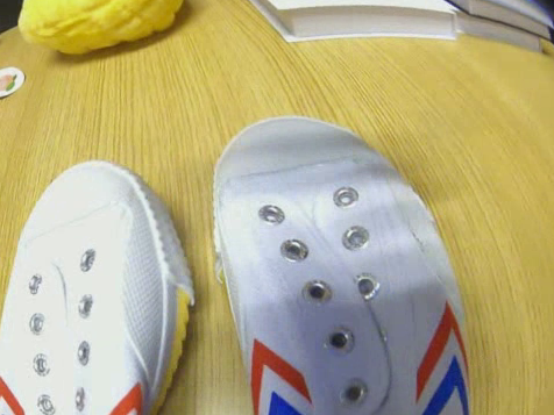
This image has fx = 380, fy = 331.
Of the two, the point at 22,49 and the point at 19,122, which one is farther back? the point at 22,49
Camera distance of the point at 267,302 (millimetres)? 116mm
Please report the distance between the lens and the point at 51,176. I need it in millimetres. 235mm
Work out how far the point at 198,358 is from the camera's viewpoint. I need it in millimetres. 157mm
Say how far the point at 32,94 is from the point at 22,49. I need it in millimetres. 166mm
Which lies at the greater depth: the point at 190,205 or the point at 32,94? the point at 32,94
